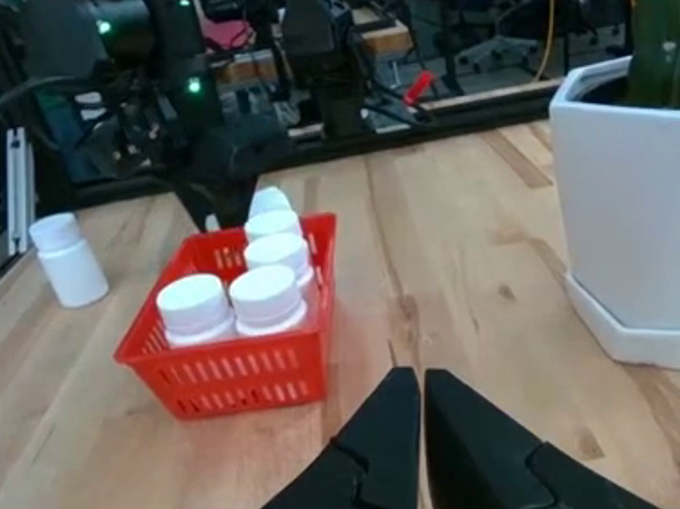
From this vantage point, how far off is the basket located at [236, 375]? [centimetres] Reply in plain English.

From the lens, the basket located at [236, 375] is about 31.5 centimetres away.

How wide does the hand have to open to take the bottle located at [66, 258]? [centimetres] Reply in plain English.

The physical width of the bottle located at [66, 258] comes out to 4.1 centimetres.

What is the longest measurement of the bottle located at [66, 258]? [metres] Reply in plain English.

Measured along its longest side, the bottle located at [66, 258] is about 0.076 metres.

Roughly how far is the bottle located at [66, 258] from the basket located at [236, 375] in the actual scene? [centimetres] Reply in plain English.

Measured in 3D, the distance from the bottle located at [66, 258] to the basket located at [236, 375] is 24.9 centimetres.

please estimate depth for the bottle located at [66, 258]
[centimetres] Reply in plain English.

In this image, the depth of the bottle located at [66, 258] is roughly 47.4 centimetres.

